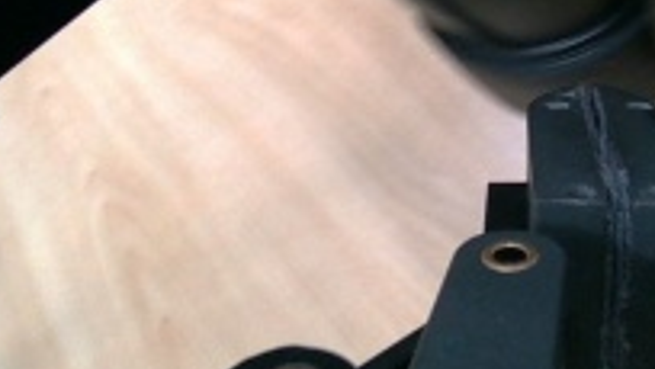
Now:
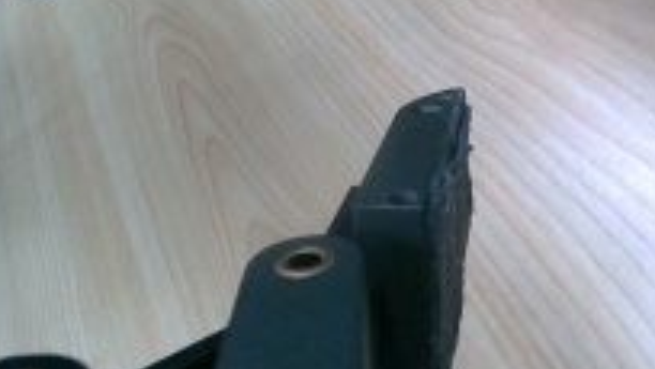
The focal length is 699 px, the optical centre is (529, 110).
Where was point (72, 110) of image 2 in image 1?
[18, 285]
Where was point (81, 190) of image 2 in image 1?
out of view
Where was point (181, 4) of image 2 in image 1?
[120, 158]
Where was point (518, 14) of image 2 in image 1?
[459, 172]
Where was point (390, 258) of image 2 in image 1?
on the gripper
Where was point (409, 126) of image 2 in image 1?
on the gripper
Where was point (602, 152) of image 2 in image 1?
hidden
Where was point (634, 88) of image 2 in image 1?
hidden
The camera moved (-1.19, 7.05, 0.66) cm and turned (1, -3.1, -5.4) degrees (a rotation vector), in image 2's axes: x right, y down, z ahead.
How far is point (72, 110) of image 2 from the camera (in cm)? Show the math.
Match in image 1: (18, 285)
Lens distortion: small
Corrected for the turn = (18, 285) rotated by (-1, 3.1, 5.4) degrees = (58, 246)
Disparity in y = 246 − 110 = 136 px
Pixels from centre = 246 − 110 = 136 px
Depth = (focal length × move down − pixels from centre × move ahead) / disparity = (699 × 7.05 − 136 × 0.66) / 136 = (4927.95 − 89.76) / 136 = 4838.19 / 136 = 35.6 cm
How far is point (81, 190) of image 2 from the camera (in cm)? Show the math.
Match in image 1: out of view, so can't triangulate
Depth ≈ 31.3 cm
